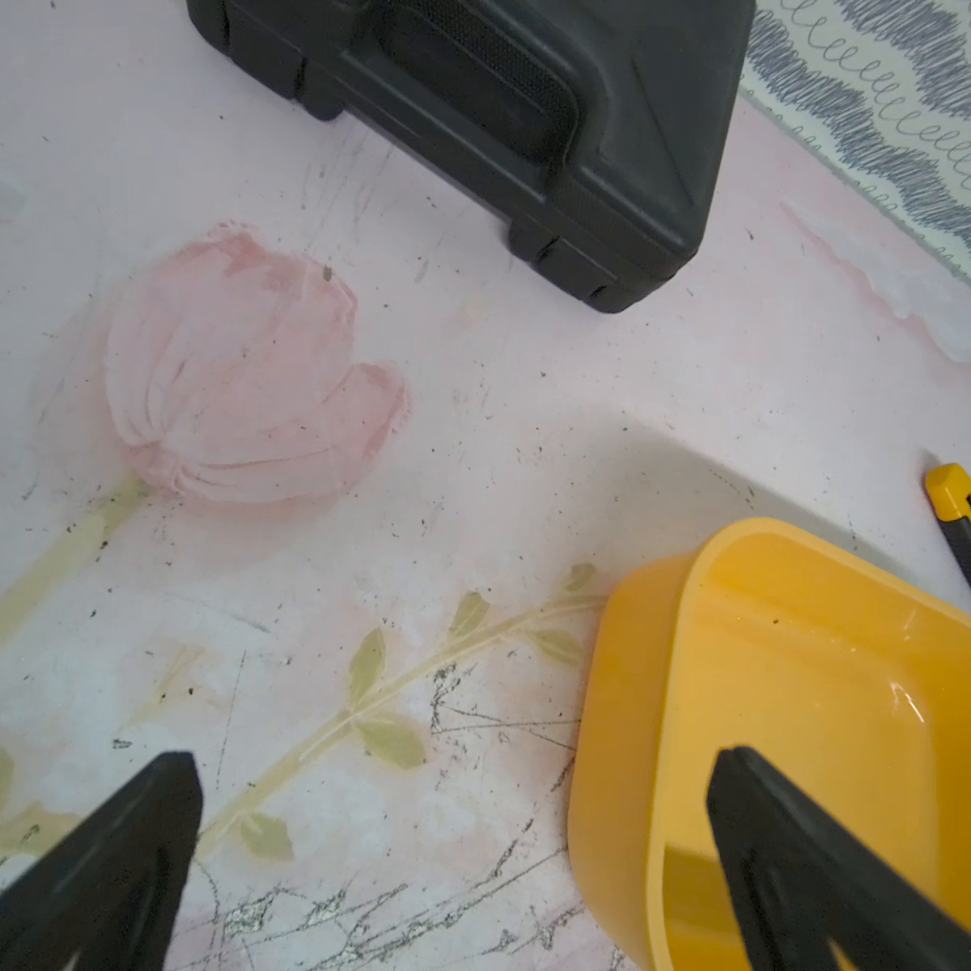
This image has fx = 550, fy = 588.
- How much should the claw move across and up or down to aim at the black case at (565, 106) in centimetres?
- right: 4.7 centimetres / up: 11.4 centimetres
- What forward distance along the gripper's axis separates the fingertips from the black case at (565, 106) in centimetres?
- 21.2 centimetres
